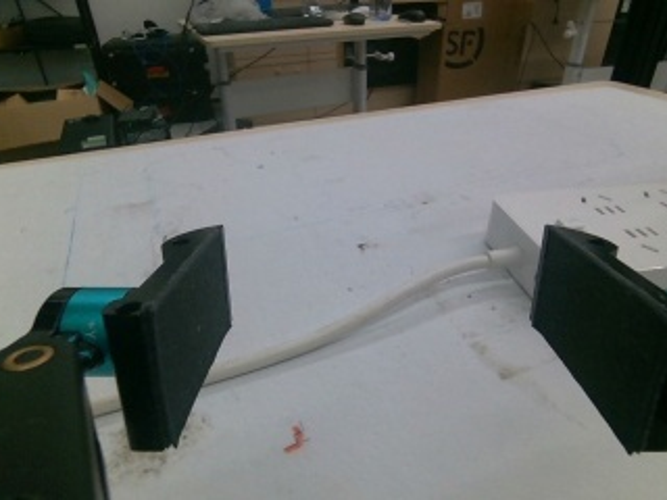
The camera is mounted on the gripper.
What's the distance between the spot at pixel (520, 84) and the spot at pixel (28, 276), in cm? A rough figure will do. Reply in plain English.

The vector from the spot at pixel (520, 84) to the spot at pixel (28, 276) has a length of 294cm.

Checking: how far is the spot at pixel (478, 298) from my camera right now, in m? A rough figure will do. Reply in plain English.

From the lens, the spot at pixel (478, 298) is about 0.24m away.

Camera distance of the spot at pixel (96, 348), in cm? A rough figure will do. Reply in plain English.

The depth of the spot at pixel (96, 348) is 7cm.

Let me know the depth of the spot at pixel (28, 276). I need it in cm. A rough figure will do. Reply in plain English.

The depth of the spot at pixel (28, 276) is 27cm.

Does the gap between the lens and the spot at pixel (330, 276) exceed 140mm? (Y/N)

Y

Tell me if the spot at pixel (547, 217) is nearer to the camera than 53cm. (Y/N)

Y

